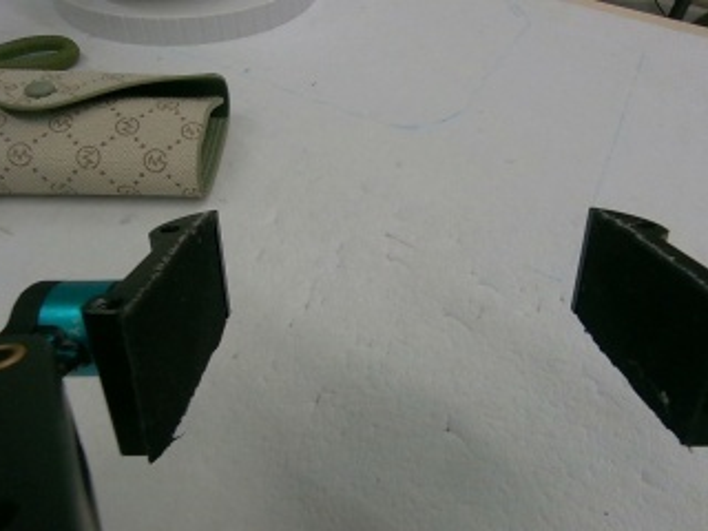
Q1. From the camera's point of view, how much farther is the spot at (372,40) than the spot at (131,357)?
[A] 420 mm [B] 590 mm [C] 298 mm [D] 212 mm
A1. D

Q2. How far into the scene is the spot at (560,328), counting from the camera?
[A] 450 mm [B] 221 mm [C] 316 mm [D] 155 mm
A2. D

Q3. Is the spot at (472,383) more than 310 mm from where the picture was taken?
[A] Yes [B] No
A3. B

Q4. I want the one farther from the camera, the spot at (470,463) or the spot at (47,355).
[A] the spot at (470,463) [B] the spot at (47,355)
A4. A

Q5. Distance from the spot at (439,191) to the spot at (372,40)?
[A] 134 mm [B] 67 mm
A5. A

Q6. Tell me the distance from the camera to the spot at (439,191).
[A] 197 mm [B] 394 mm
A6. A

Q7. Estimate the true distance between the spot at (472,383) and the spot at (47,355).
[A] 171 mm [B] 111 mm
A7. B

